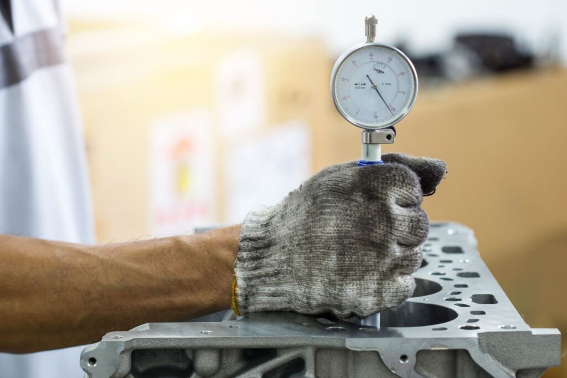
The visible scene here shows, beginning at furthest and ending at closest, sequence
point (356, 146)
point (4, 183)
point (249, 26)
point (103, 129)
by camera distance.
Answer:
point (356, 146) > point (249, 26) > point (103, 129) > point (4, 183)

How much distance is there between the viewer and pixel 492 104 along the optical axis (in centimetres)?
385

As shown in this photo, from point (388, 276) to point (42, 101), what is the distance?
0.99 metres

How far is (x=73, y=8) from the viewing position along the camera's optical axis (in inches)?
90.0

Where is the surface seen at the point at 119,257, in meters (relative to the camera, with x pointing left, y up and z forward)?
(0.25, -0.10, 1.01)

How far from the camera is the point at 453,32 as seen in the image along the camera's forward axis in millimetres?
4191

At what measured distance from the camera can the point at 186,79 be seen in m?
2.74

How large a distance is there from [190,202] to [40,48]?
54.2 inches

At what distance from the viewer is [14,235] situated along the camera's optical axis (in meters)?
1.04

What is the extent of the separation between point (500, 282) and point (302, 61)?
158 centimetres

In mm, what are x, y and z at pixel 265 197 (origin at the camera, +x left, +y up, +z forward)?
(87, -40, 3240)

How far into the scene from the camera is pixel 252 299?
0.97 meters

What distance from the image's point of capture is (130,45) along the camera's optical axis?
2.49 m

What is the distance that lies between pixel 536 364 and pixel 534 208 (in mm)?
3354

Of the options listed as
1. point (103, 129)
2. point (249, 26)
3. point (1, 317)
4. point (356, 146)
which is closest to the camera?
point (1, 317)

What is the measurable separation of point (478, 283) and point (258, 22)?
227cm

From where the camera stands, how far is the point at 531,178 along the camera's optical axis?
388 cm

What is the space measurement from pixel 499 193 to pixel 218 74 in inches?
73.5

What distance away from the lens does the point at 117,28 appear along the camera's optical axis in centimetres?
241

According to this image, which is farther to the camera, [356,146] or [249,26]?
[356,146]

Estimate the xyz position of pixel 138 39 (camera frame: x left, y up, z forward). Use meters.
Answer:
(0.54, 0.56, 2.50)

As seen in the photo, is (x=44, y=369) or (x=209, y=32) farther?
(x=209, y=32)
